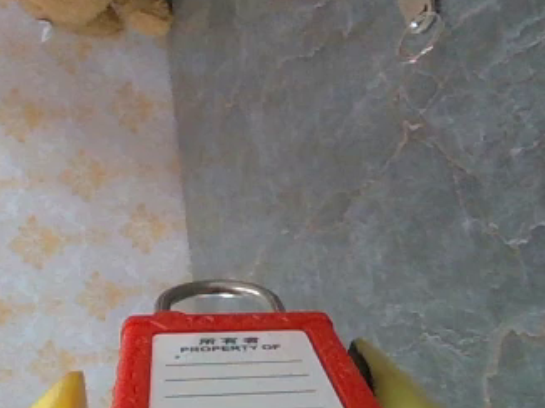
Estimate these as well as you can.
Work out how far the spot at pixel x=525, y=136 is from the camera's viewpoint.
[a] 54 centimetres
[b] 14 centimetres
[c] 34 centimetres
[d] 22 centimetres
[d]
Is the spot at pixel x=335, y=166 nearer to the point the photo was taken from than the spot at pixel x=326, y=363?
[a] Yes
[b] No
[b]
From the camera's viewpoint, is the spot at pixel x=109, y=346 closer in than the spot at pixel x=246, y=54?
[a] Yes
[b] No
[b]
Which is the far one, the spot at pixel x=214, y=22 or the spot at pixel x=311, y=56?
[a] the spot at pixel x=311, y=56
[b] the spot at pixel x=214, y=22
[b]
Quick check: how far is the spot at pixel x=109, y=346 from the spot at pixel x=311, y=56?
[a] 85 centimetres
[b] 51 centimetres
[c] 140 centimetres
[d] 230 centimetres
[b]
